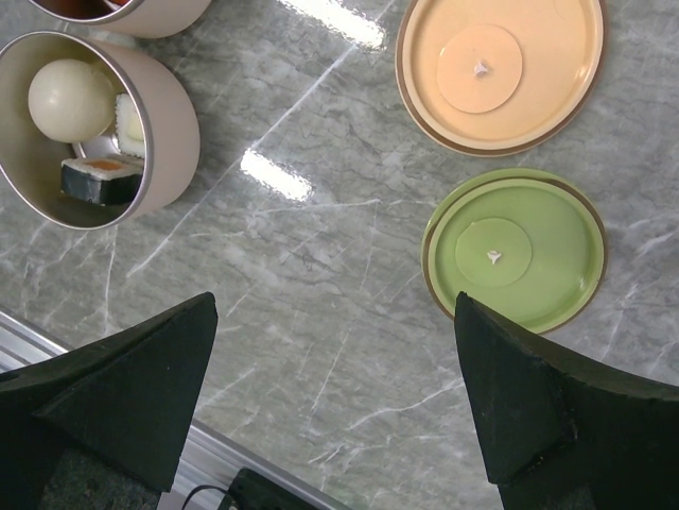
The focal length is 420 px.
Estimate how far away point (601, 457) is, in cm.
6.2
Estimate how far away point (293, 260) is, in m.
0.31
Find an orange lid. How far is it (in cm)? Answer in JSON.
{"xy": [499, 69], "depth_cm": 23.4}
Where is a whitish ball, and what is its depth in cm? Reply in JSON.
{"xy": [70, 97], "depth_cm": 26.1}
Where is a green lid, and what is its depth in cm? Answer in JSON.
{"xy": [515, 251], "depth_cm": 26.4}
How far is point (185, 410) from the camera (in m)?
0.12
